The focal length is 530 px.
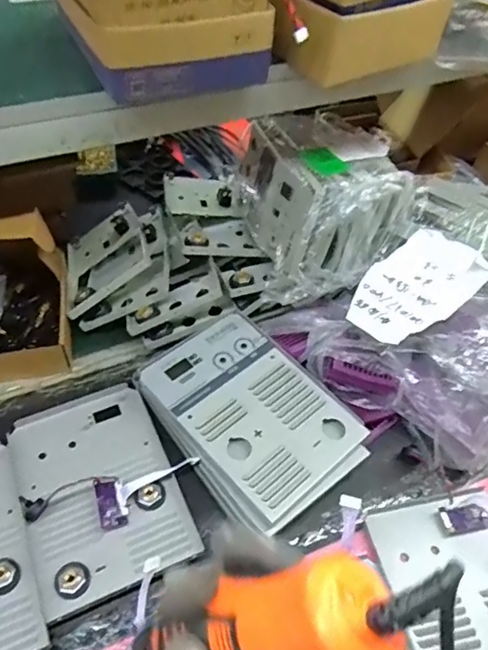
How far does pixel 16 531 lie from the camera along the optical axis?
0.63m

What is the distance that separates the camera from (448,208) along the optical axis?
34.08 inches

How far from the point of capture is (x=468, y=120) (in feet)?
3.33

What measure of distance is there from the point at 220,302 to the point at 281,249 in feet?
0.42

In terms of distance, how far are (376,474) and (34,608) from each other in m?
0.45

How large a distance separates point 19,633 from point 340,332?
53.2cm

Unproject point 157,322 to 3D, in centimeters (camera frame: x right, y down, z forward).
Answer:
(-13.3, -0.4, 81.7)

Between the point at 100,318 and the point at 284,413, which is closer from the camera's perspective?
the point at 284,413

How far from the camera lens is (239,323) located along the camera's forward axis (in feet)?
2.61

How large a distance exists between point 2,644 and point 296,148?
0.73 metres

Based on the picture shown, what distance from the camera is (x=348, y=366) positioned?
29.03 inches

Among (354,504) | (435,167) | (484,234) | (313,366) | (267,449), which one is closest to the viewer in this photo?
(354,504)

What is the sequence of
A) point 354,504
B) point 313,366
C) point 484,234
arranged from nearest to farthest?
point 354,504
point 313,366
point 484,234

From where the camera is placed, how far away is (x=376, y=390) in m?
0.73

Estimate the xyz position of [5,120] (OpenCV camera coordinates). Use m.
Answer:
(-0.234, -0.201, 0.523)

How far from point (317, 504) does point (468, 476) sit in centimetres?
21.0

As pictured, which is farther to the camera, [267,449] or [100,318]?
[100,318]

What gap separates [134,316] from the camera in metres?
0.81

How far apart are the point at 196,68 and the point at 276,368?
1.289ft

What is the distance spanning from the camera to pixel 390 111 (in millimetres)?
1100

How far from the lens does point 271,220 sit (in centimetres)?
83.0

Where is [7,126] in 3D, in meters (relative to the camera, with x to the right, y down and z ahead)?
(-0.234, -0.197, 0.528)

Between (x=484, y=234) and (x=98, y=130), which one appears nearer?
(x=98, y=130)
